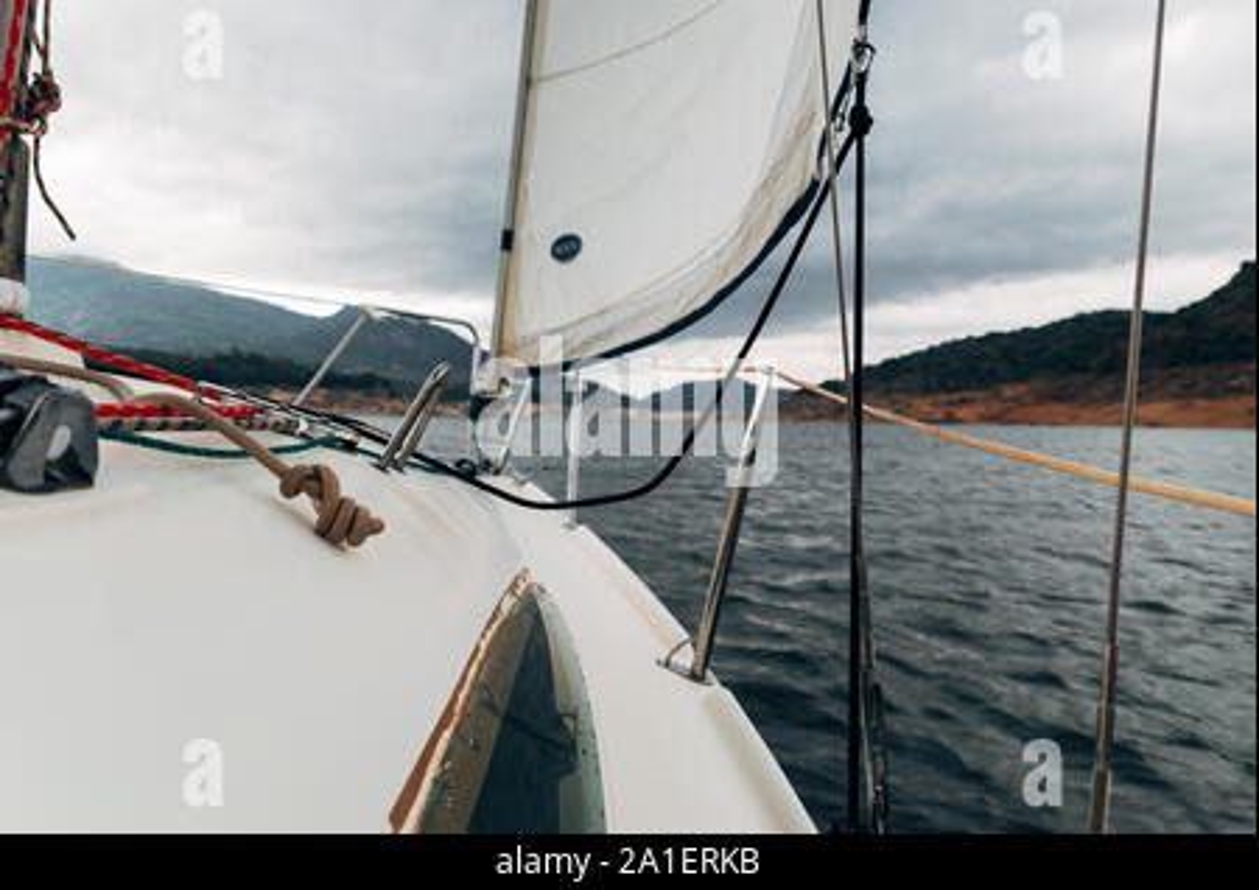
**Question:** How long is the rope coil near (x=331, y=505) please? Measure in millimetres.
**Answer:** 137 millimeters

**Question:** Confirm or deny: the rope coil near (x=331, y=505) is wider than 94 millimeters. Answer yes or no.
**Answer:** no

**Question:** What is the longest dimension of the metal handrail near (x=726, y=544)? Measure in millimetres.
**Answer:** 628 millimeters

**Question:** What is the distance between the camera and the rope coil near (x=331, y=505)? Measure in millimetres.
**Answer:** 911 millimeters

